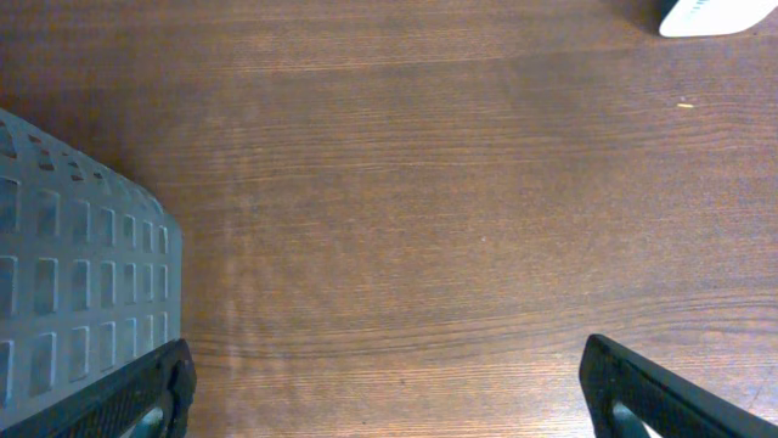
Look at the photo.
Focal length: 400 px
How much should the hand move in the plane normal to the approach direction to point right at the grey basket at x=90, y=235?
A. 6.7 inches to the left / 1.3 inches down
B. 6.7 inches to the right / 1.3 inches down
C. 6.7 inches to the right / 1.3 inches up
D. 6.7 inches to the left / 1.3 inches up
A

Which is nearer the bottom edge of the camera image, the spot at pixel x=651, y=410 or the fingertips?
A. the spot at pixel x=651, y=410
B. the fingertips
A

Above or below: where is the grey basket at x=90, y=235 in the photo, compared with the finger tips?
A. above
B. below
A

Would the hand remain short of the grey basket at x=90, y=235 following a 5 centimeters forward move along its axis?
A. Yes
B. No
A

